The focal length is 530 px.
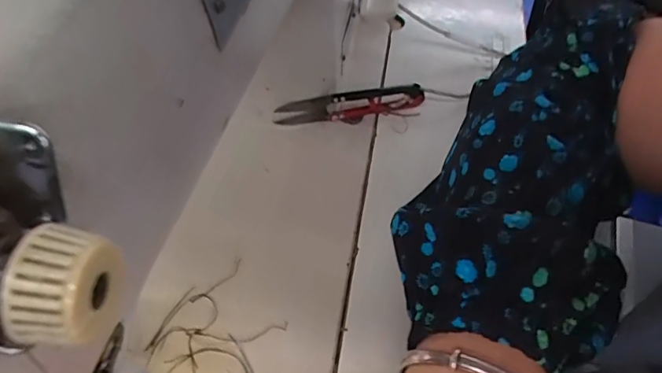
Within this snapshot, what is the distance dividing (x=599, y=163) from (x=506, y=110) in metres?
0.05

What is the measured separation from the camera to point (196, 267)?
0.998 ft

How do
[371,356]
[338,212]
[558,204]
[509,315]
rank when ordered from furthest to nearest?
[338,212] → [371,356] → [558,204] → [509,315]

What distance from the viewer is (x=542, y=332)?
0.714 feet

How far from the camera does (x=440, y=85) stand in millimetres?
466

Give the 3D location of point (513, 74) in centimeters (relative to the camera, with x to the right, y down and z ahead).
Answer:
(10.8, -6.6, 31.3)

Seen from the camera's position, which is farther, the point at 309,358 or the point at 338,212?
the point at 338,212

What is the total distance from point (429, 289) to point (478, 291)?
0.081ft

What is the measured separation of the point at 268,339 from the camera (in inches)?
11.07

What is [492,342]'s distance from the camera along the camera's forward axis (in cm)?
21.1

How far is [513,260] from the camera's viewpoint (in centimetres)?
22.5

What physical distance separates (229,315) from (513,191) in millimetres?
162

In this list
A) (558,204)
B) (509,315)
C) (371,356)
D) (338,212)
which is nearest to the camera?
(509,315)

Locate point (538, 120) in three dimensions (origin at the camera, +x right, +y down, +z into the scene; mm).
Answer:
(108, -35, 275)

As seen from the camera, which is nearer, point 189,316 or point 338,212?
point 189,316

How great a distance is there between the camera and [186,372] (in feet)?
0.88

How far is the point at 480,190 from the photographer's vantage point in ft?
0.87

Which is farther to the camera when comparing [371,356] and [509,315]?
[371,356]

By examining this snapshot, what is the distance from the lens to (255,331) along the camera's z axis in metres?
0.28

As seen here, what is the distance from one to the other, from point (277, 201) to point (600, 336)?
0.20 m

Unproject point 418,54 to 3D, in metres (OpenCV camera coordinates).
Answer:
(0.076, -0.114, 0.457)

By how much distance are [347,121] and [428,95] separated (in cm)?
6.1

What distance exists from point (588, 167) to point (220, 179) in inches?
8.43
